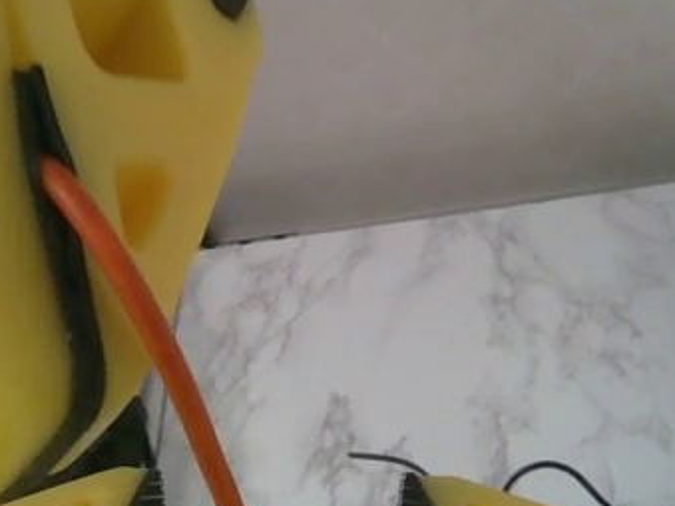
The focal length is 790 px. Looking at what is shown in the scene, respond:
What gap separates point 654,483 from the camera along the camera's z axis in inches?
17.01

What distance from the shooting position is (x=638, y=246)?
1.864 feet

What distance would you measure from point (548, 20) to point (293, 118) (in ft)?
0.68

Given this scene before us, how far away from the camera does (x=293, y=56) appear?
0.59m

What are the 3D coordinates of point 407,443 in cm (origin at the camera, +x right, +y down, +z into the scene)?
(4.0, 11.1, 47.2)

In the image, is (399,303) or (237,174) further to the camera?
(237,174)

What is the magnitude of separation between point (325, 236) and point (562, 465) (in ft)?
0.84

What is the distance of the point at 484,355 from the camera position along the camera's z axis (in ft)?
1.68

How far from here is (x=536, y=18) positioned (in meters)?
0.58

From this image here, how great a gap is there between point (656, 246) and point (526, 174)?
5.54 inches

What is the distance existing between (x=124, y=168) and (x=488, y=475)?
1.374 ft

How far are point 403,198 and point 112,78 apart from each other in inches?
24.74

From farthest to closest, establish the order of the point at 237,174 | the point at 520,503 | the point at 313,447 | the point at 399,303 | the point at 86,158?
the point at 237,174 → the point at 399,303 → the point at 313,447 → the point at 520,503 → the point at 86,158

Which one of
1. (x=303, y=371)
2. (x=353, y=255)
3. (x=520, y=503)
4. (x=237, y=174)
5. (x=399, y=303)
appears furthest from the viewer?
(x=237, y=174)

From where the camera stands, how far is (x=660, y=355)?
49.5cm

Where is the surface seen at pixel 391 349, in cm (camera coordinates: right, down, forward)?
(3.5, 6.3, 52.8)

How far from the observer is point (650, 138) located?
660 mm

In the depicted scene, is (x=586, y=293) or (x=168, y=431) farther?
(x=586, y=293)

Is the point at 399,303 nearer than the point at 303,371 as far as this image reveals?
No

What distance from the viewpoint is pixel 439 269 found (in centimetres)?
57.7

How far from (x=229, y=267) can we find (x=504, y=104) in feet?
0.83

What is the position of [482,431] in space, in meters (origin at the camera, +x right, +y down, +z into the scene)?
(0.084, 0.103, 0.471)

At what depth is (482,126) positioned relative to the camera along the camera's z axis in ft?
2.10
